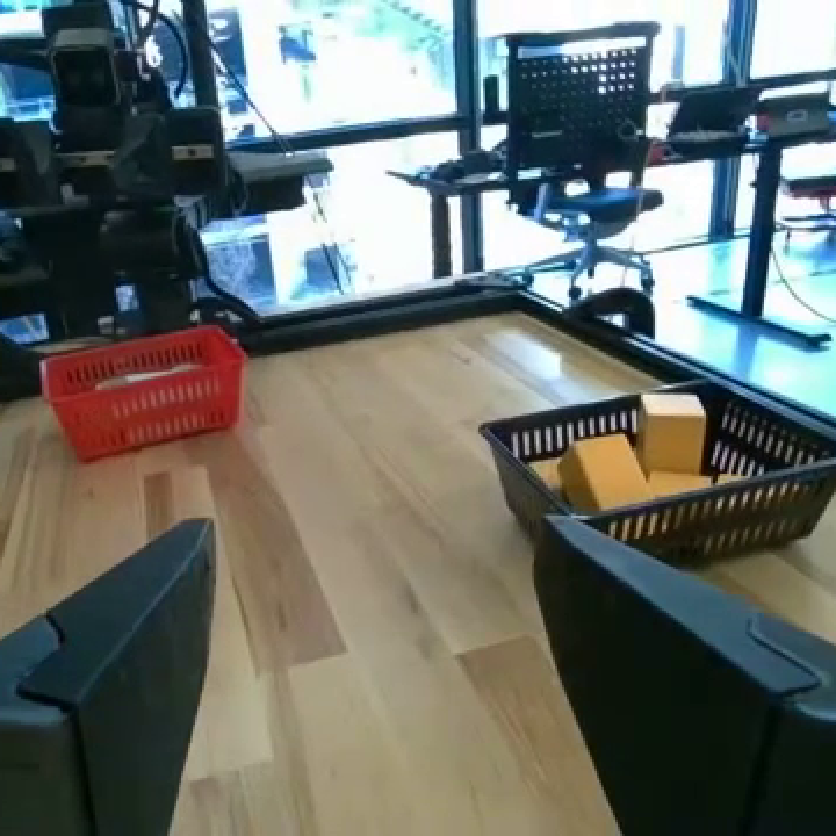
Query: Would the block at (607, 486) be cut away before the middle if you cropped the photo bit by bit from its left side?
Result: No.
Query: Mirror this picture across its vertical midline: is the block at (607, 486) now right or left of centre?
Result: Left.
